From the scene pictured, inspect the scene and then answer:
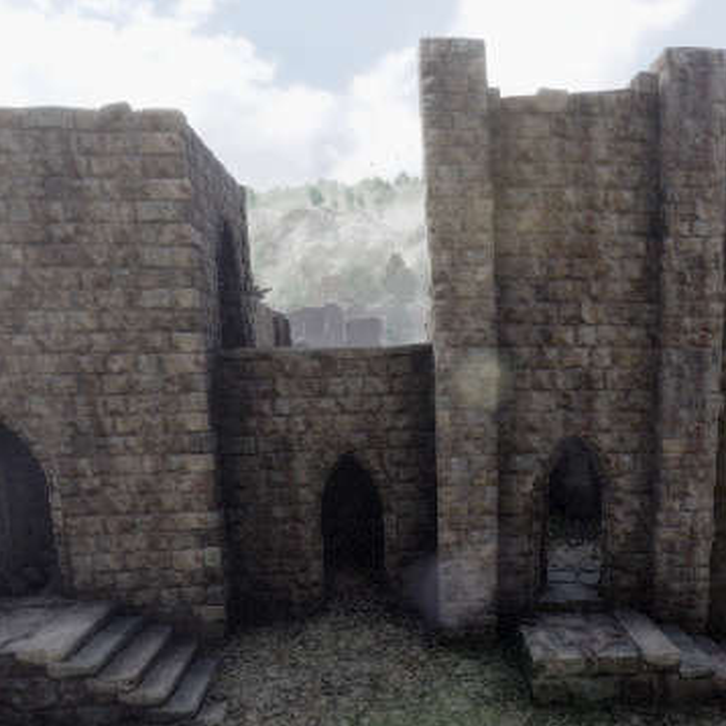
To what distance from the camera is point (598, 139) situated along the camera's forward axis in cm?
1405

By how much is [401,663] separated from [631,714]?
490cm

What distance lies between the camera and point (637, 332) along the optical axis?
14.0 m

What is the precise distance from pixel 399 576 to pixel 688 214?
1034 cm

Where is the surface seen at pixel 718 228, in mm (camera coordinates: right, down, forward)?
(7596, -2843, 13452)

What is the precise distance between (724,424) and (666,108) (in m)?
6.80

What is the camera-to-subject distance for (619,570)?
13861mm

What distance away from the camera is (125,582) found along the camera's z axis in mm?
14296

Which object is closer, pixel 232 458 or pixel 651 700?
pixel 651 700

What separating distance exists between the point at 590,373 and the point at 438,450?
3.83 m

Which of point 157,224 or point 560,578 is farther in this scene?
point 560,578

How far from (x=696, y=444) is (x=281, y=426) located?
9.39 metres

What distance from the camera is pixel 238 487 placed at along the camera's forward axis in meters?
15.3

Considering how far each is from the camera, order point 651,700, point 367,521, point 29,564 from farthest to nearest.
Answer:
point 367,521, point 29,564, point 651,700

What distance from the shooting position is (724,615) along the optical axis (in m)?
13.7

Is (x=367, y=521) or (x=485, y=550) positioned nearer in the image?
(x=485, y=550)

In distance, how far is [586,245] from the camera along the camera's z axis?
46.1 ft

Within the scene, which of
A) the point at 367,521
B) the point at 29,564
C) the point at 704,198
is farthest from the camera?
the point at 367,521

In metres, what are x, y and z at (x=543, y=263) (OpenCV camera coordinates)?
(3.97, -2.10, 14.13)

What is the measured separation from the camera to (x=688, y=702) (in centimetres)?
1154

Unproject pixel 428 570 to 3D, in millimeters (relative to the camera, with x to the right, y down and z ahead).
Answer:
(1589, 5042, 15149)

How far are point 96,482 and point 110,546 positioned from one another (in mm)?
1364

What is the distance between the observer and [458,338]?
45.5 feet
